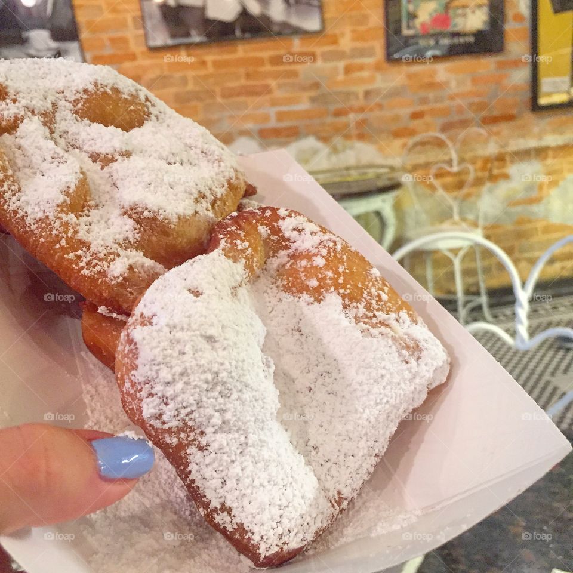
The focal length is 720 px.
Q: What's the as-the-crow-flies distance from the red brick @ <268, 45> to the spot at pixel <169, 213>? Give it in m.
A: 2.027 metres
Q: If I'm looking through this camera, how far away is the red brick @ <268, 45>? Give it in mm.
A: 2843 millimetres
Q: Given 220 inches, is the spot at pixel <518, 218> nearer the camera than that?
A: yes
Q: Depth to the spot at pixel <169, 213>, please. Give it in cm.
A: 100.3 centimetres
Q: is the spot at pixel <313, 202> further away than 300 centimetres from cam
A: no
